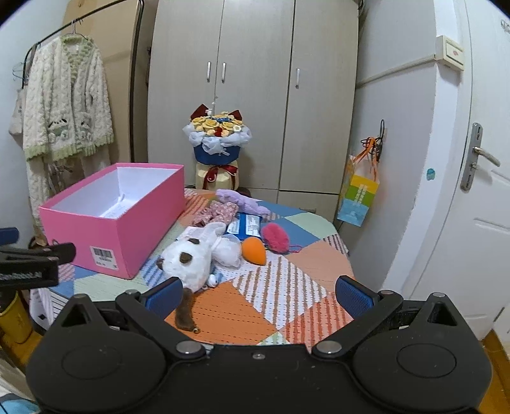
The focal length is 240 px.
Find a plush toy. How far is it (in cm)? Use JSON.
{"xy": [248, 206], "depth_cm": 51.2}
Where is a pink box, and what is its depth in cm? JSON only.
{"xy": [130, 213], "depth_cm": 31.5}
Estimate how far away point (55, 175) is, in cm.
118.1
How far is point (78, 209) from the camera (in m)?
0.405
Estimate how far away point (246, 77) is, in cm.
97.8
